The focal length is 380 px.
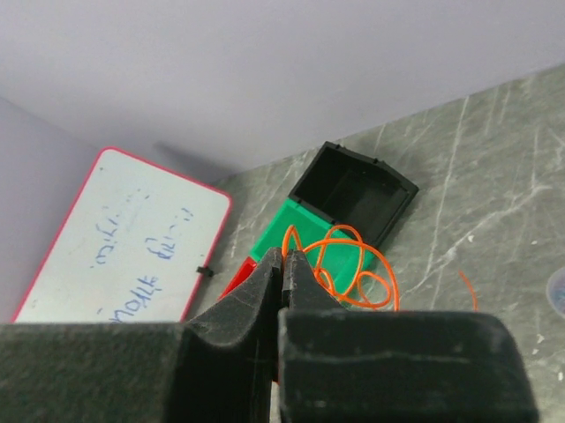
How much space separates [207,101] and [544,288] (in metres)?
0.633

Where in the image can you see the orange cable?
(350, 269)

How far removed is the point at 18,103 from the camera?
860 millimetres

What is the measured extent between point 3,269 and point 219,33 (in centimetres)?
62.7

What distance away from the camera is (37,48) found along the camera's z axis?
0.700m

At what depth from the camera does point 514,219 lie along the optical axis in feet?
1.590

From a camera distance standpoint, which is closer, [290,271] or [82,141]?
[290,271]

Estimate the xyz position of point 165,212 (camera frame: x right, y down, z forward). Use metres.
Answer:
(-0.247, 0.003, 0.824)

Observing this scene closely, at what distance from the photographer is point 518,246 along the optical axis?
46.7 cm

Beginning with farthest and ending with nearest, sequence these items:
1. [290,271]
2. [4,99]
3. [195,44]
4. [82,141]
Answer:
[82,141], [4,99], [195,44], [290,271]

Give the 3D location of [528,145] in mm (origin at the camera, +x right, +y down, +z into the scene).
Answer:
(343, -92, 512)

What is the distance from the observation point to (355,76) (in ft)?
2.056

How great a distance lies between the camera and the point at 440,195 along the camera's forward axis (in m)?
0.569

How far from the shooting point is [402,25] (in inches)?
20.87

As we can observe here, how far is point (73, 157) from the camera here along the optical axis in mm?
926

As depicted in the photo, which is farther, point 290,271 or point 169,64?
point 169,64

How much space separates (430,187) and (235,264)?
42.3cm

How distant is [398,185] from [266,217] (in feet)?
1.023
